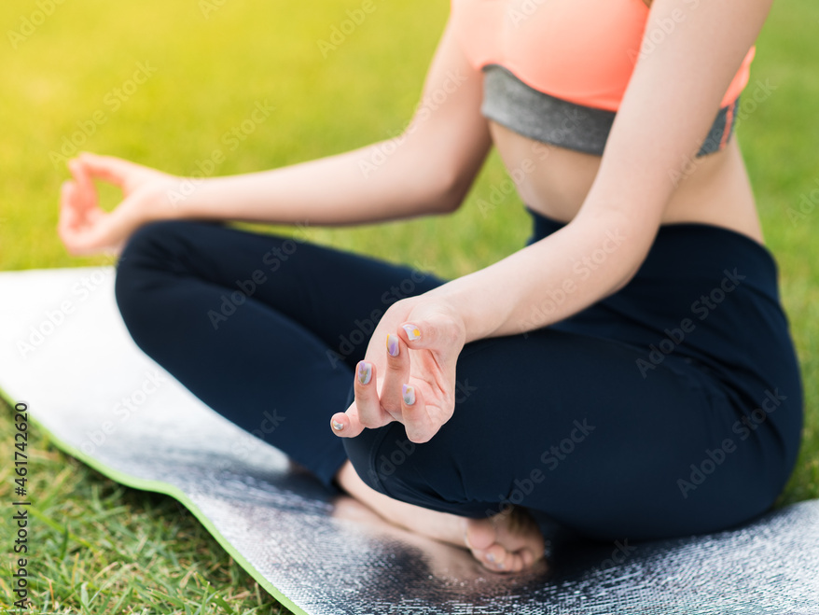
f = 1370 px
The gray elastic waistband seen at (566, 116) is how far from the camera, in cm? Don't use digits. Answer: one hundred thirty-two centimetres
